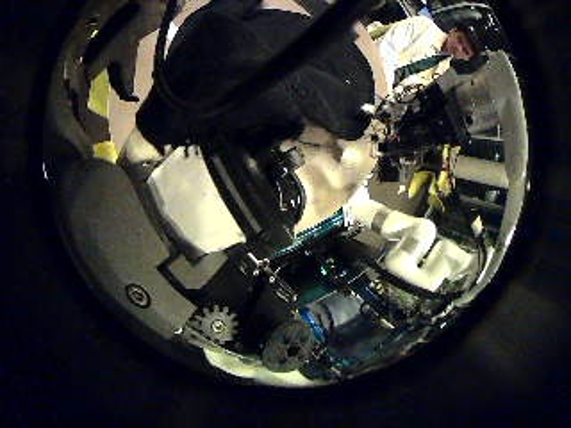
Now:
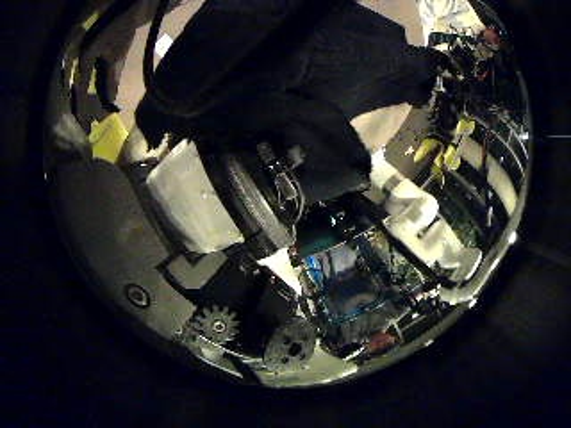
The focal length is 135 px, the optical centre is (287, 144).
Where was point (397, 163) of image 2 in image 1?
[388, 202]
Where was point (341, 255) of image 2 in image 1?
[343, 307]
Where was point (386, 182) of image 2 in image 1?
[374, 219]
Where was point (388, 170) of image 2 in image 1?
[373, 207]
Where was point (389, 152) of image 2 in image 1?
[381, 195]
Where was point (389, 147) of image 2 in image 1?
[380, 190]
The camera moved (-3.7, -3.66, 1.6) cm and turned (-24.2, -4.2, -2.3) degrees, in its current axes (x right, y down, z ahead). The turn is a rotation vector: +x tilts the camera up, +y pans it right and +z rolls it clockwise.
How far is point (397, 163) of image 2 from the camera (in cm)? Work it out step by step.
Same point in image 1: (388, 202)
Lens distortion: too large to triangulate
Depth by eye ≈ 181.3 cm
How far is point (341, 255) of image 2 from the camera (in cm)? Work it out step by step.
Same point in image 1: (343, 307)
Lens distortion: too large to triangulate
Depth by eye ≈ 66.5 cm
